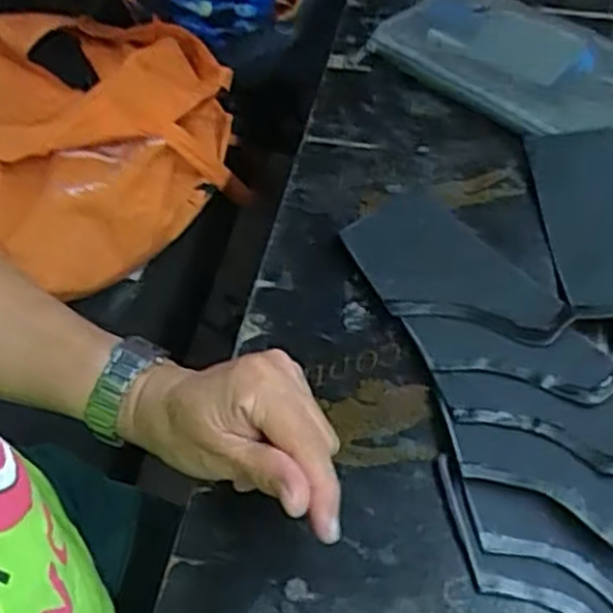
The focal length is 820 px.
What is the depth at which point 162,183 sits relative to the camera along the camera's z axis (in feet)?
2.745

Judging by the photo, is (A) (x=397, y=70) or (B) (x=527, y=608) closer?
(B) (x=527, y=608)

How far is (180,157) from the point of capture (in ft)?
2.764

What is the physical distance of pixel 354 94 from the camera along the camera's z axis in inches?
25.58

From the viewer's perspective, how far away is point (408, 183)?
0.574 metres

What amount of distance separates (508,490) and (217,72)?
0.667 meters

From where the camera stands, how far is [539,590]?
1.279 feet

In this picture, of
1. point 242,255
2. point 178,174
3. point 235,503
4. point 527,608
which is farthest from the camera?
point 242,255

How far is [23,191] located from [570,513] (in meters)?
0.645

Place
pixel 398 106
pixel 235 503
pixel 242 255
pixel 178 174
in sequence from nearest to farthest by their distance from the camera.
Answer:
pixel 235 503 < pixel 398 106 < pixel 178 174 < pixel 242 255

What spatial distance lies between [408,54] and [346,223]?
182 millimetres

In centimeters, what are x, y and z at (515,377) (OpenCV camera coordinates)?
(11.7, 4.0, 45.5)

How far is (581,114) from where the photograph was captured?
1.906ft

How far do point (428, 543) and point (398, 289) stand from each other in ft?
0.531

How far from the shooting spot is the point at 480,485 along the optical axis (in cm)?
41.8

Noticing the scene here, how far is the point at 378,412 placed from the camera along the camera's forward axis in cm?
46.3

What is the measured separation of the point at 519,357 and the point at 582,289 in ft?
0.219

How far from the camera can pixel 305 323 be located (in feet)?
1.652

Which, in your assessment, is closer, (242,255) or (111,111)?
(111,111)

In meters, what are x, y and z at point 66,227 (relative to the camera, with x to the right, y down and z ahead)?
(-0.232, -0.075, 0.819)

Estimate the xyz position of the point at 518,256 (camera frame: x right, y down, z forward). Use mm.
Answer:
(135, -31, 523)

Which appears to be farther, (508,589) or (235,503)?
(235,503)

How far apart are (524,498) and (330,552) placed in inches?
4.06
